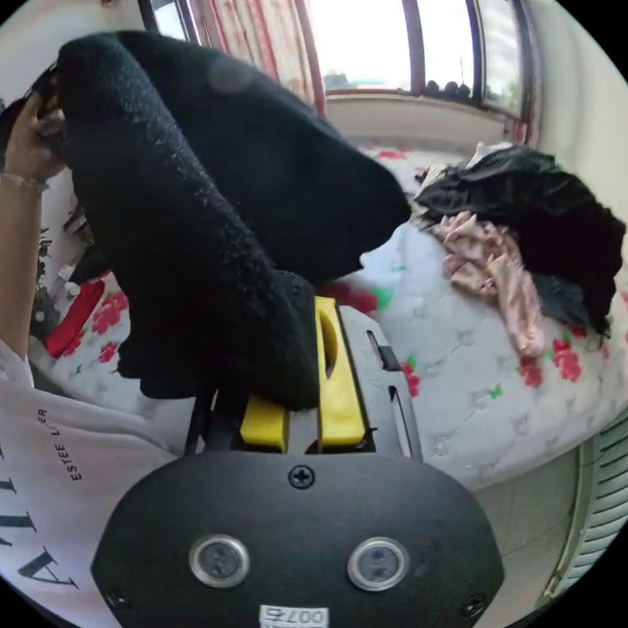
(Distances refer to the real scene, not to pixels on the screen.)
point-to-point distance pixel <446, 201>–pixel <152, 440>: 1047 mm
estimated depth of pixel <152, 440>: 323 mm
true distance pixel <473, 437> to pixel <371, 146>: 1759 mm
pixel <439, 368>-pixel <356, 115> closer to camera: Pixel <439, 368>
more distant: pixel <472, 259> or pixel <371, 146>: Pixel <371, 146>
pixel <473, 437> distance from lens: 303 mm
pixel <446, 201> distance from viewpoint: 639 mm
